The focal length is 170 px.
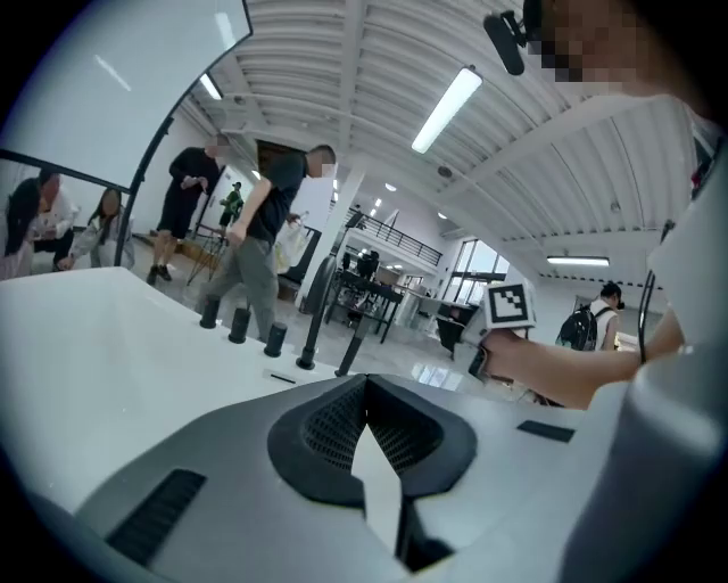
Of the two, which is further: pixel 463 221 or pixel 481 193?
pixel 463 221

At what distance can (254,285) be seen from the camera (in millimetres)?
1052

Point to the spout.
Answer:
[317,314]

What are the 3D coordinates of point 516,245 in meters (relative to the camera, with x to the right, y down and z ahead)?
(3.313, -0.981, 3.023)

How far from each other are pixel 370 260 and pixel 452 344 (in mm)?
3645

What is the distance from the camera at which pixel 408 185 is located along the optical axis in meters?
2.841

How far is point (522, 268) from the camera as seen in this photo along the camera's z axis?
3573 millimetres

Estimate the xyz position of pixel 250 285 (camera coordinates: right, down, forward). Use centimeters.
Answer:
(-79.6, -3.1, 105.2)

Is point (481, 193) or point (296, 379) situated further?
point (481, 193)

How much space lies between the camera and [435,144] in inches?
72.87

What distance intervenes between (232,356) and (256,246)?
83.2cm

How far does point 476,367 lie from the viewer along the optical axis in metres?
0.229

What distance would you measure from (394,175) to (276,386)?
3415 mm

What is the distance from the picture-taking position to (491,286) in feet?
0.723

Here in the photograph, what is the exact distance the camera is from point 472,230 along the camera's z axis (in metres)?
3.187

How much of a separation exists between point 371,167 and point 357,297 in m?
2.371

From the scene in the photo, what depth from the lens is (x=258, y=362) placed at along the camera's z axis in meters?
0.382
